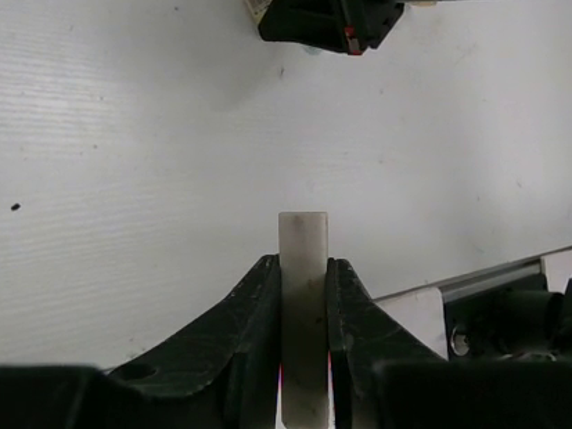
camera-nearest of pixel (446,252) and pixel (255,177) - pixel (255,177)
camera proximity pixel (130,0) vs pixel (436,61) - pixel (130,0)
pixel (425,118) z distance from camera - 507 millimeters
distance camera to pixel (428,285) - 496 millimeters
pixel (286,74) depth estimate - 405 millimeters
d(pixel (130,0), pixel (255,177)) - 136 millimeters
